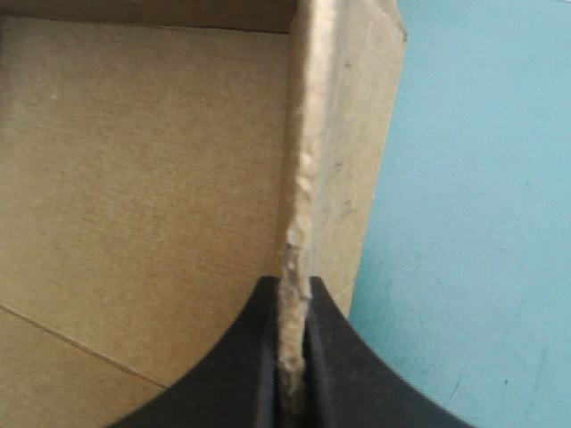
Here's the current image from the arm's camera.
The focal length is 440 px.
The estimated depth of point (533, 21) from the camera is 46.0 cm.
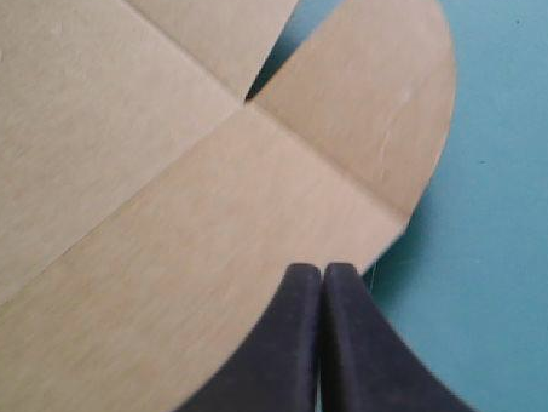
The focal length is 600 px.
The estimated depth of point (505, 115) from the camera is 29.3 cm.
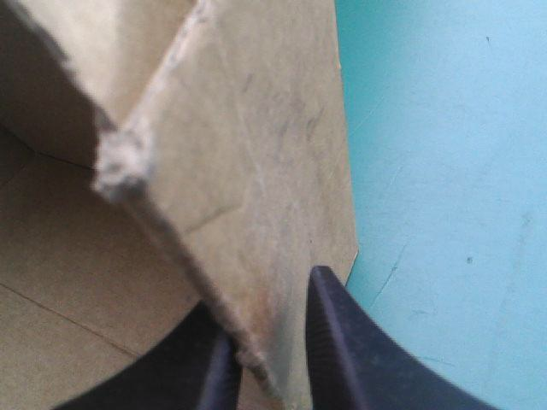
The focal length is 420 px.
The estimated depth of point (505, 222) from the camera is 22.5 cm.
